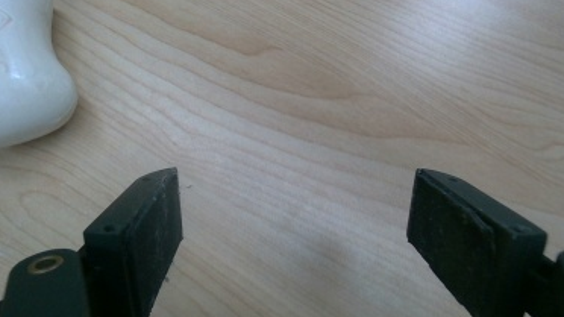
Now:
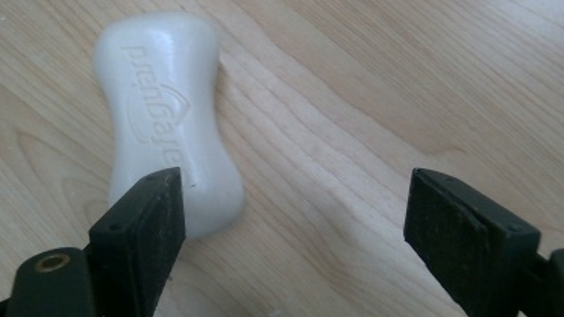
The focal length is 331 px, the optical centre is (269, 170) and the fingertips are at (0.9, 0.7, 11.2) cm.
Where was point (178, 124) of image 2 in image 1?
out of view
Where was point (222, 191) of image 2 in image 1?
[44, 80]
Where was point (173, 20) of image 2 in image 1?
out of view
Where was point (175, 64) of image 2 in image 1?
out of view
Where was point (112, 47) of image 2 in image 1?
out of view
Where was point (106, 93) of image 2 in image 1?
out of view
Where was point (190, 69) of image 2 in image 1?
out of view
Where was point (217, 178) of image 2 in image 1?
[38, 70]
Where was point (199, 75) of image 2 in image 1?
[24, 0]
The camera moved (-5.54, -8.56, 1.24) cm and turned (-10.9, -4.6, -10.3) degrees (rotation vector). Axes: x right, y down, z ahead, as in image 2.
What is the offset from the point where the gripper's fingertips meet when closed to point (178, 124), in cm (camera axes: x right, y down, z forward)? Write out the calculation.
Same point in image 1: out of view, so can't triangulate
Depth ≈ 11.7 cm
Right of the camera = (x - centre x) · depth / focal length = (178 - 269) · 11.7 / 331 = -3.2 cm
Down from the camera = (y - centre y) · depth / focal length = (124 - 170) · 11.7 / 331 = -1.6 cm
From the fingertips = (right, down, depth) - fingertips = (-3.2, -1.6, 11.7) - (0.9, 0.7, 11.2) = (-4.1, -2.3, 0.5) cm
Between the fingers? no
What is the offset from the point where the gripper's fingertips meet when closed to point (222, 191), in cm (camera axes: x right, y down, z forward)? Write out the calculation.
Same point in image 1: (44, 80)
Lens distortion: small
With the camera's turn undone = (44, 80) rotated by (10.9, 4.6, 10.3) degrees = (90, -25)
Parallax in y = -25 - 191 = -216 px
Pixels from centre = -25 - 170 = -195 px
Depth = (focal length · move down - pixels from centre · move ahead) / parallax = (331 · (-8.56) - (-195) · 1.24) / (-216) = (-2833.36 - (-241.8)) / (-216) = -2591.56 / (-216) = 12.0 cm
Right of the camera = (x - centre x) · depth / focal length = (222 - 269) · 12.0 / 331 = -1.7 cm
Down from the camera = (y - centre y) · depth / focal length = (191 - 170) · 12.0 / 331 = 0.8 cm
From the fingertips = (right, down, depth) - fingertips = (-1.7, 0.8, 12.0) - (0.9, 0.7, 11.2) = (-2.6, 0.1, 0.8) cm
Between the fingers? maybe
